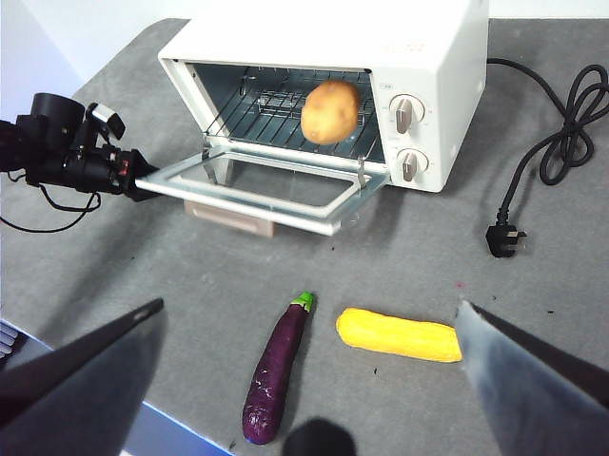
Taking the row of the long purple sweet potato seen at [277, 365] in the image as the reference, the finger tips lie above it.
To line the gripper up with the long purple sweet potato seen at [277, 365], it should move 34 millimeters left and 215 millimeters down.
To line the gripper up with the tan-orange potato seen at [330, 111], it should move 22 millimeters right and 18 millimeters up.
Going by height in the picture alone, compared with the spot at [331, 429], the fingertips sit higher.
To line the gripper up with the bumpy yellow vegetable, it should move 87 millimeters right and 179 millimeters down.
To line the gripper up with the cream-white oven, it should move 108 millimeters right and 74 millimeters up.
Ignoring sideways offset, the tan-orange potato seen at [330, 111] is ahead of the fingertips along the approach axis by 388 millimeters.
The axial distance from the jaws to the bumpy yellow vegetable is 238 millimeters.
